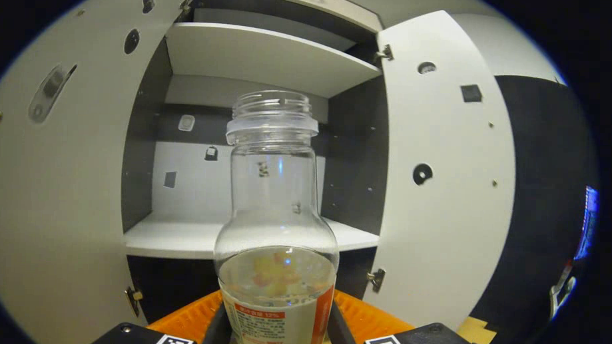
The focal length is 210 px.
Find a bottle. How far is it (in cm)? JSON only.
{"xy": [276, 243], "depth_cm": 8.7}
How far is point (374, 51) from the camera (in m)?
0.378
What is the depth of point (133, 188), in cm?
32.0
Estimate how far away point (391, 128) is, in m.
0.367
